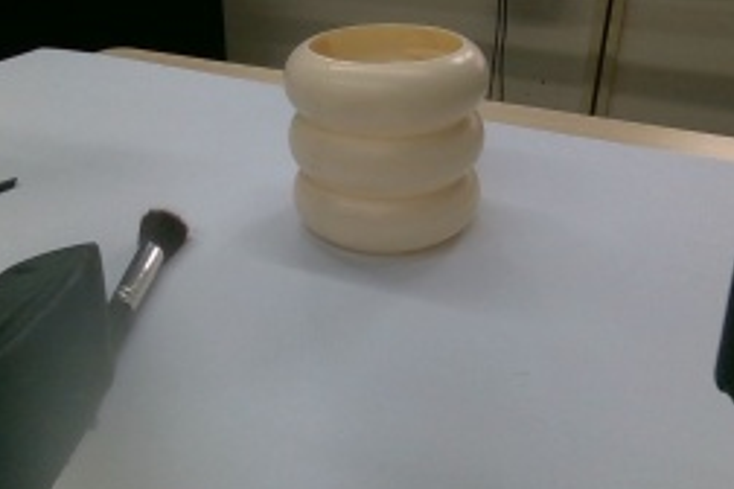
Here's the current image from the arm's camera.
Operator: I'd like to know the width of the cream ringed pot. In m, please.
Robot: Maybe 0.096 m.
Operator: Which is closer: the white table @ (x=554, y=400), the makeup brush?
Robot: I'd say the white table.
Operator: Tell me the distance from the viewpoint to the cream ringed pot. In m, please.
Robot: That's 0.295 m.
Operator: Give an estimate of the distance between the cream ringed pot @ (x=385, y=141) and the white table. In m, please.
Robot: That's roughly 0.134 m.
